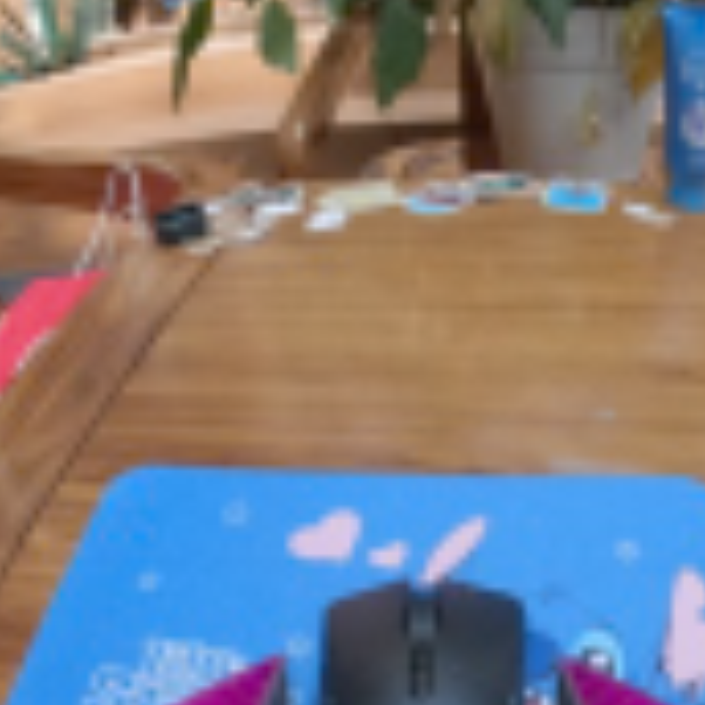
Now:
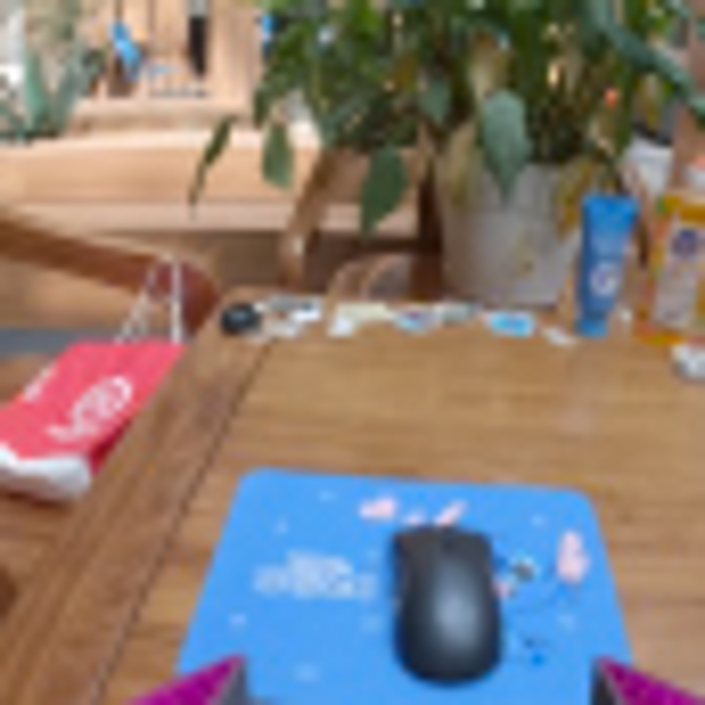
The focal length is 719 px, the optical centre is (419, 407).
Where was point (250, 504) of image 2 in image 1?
[111, 534]
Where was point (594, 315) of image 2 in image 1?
[692, 180]
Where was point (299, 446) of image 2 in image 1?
[217, 417]
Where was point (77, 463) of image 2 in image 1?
out of view
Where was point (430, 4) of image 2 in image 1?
out of view
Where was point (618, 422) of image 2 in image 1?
out of view
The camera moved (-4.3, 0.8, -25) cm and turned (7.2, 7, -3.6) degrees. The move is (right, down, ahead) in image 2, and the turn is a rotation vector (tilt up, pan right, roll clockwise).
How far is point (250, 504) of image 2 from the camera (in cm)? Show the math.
Match in image 1: (111, 534)
Lens distortion: too large to triangulate
Estimated depth: about 49.9 cm
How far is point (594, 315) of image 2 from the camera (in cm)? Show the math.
Match in image 1: (692, 180)
Lens distortion: too large to triangulate
Estimated depth: about 79.5 cm
